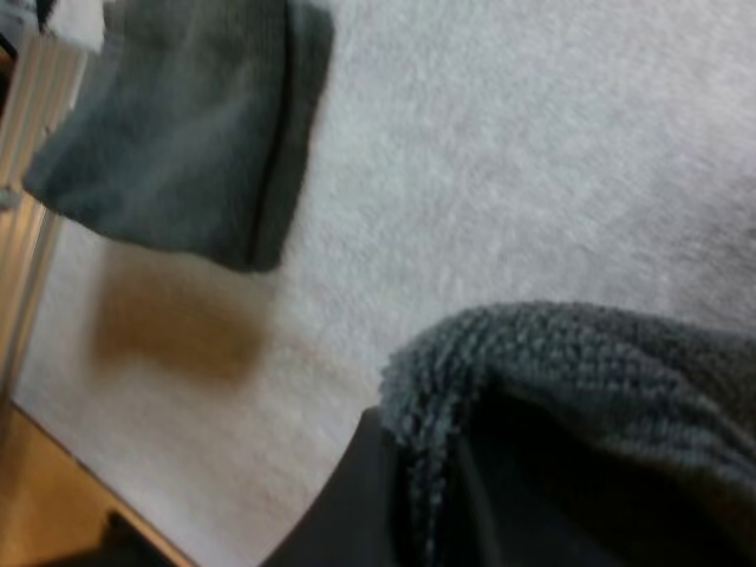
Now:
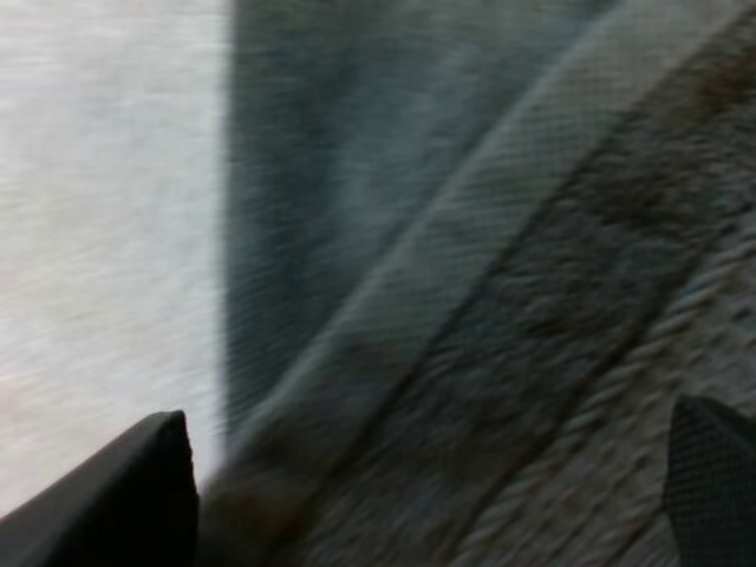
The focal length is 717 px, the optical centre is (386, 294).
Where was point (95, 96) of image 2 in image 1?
[443, 219]
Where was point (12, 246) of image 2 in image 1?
[368, 290]
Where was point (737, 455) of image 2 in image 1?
on the gripper
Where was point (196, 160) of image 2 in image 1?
[497, 271]
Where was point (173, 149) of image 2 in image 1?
[484, 262]
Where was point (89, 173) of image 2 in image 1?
[428, 261]
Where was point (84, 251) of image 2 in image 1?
[414, 305]
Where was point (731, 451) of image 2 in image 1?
on the gripper
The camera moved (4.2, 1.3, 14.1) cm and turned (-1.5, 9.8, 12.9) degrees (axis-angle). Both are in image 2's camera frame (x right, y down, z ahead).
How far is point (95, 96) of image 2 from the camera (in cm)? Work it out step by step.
In image 1: (443, 219)
Lens distortion: small
Corrected for the turn = (443, 219) rotated by (1.5, -9.8, -12.9) degrees = (301, 203)
Disparity in x = 301 - 95 = 206 px
Pixels from centre = 301 - 386 = -85 px
Depth = (focal length * move right - pixels from centre * move ahead) / disparity = (717 * 4.2 - (-85) * 14.1) / 206 = (3011.4 - (-1198.5)) / 206 = 4209.9 / 206 = 20.4 cm
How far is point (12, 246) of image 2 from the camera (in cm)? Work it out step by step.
In image 1: (368, 290)
Lens distortion: small
Corrected for the turn = (368, 290) rotated by (1.5, -9.8, -12.9) degrees = (242, 289)
Disparity in x = 242 - 12 = 230 px
Pixels from centre = 242 - 386 = -144 px
Depth = (focal length * move right - pixels from centre * move ahead) / disparity = (717 * 4.2 - (-144) * 14.1) / 230 = (3011.4 - (-2030.4)) / 230 = 5041.8 / 230 = 21.9 cm
